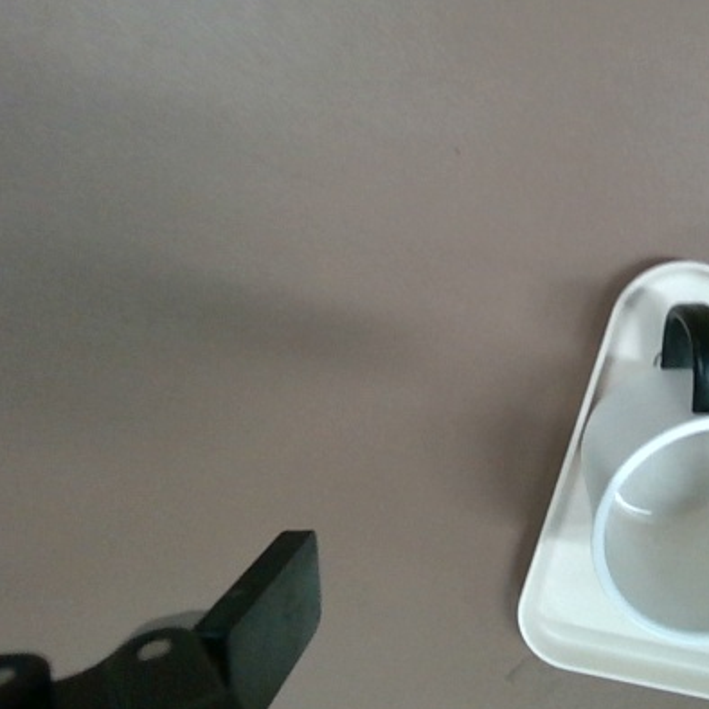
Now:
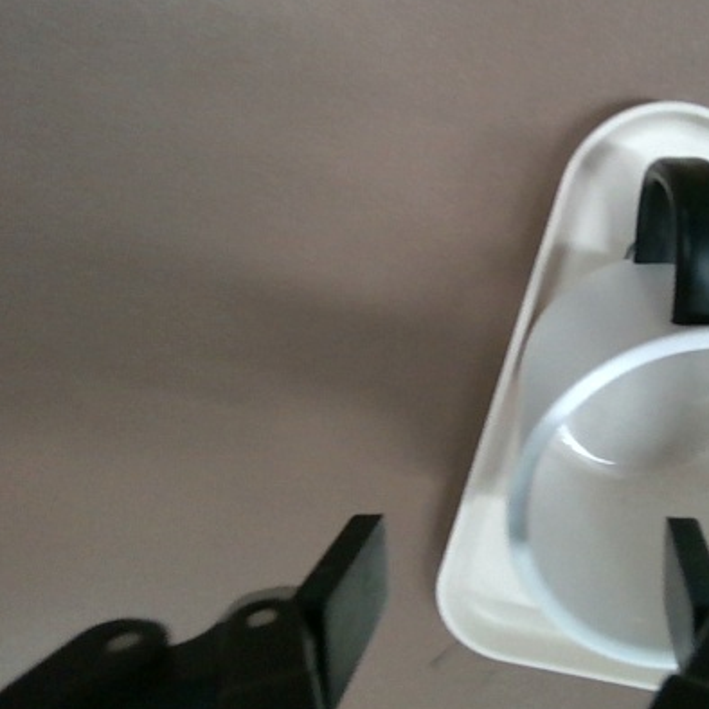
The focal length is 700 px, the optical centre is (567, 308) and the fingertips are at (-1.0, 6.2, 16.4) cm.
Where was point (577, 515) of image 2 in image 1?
[628, 548]
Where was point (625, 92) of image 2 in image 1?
[652, 253]
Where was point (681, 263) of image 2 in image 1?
[696, 373]
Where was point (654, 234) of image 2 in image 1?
[674, 350]
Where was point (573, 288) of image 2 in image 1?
[620, 387]
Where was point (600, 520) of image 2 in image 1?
[642, 552]
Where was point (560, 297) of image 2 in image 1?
[611, 393]
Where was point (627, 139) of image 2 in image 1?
[654, 284]
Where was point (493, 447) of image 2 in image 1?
[561, 502]
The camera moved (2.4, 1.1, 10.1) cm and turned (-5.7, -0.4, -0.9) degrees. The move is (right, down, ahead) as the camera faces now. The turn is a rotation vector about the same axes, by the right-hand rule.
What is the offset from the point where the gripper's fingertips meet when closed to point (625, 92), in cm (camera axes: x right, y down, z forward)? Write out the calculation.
In image 1: (652, 253)
Lens distortion: small
Without the rotation = (652, 253) rotated by (5.7, 0.4, 0.9) degrees = (660, 183)
Parallax in y = 183 − 92 = 91 px
Pixels from centre = 183 − 308 = -125 px
Depth = (focal length × move down − pixels from centre × move ahead) ÷ parallax = (700 × 1.1 − (-125) × 10.1) ÷ 91 = (770 − (-1262.5)) ÷ 91 = 2032.5 ÷ 91 = 22.3 cm
Right of the camera = (x − centre x) × depth ÷ focal length = (625 − 567) × 22.3 ÷ 700 = 1.8 cm
Down from the camera = (y − centre y) × depth ÷ focal length = (92 − 308) × 22.3 ÷ 700 = -6.9 cm
Offset = (right, down, depth) − fingertips = (1.8, -6.9, 22.3) − (-1.0, 6.2, 16.4) = (2.8, -13.1, 5.9) cm
Between the fingers? no
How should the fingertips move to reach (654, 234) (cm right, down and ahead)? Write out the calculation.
In image 1: (674, 350)
Lens distortion: small
Without the rotation = (674, 350) rotated by (5.7, 0.4, 0.9) degrees = (679, 282)
Parallax in y = 282 − 234 = 48 px
Pixels from centre = 282 − 308 = -26 px
Depth = (focal length × move down − pixels from centre × move ahead) ÷ parallax = (700 × 1.1 − (-26) × 10.1) ÷ 48 = (770 − (-262.6)) ÷ 48 = 1032.6 ÷ 48 = 21.5 cm
Right of the camera = (x − centre x) × depth ÷ focal length = (654 − 567) × 21.5 ÷ 700 = 2.7 cm
Down from the camera = (y − centre y) × depth ÷ focal length = (234 − 308) × 21.5 ÷ 700 = -2.3 cm
Offset = (right, down, depth) − fingertips = (2.7, -2.3, 21.5) − (-1.0, 6.2, 16.4) = (3.7, -8.5, 5.1) cm
Between the fingers? no
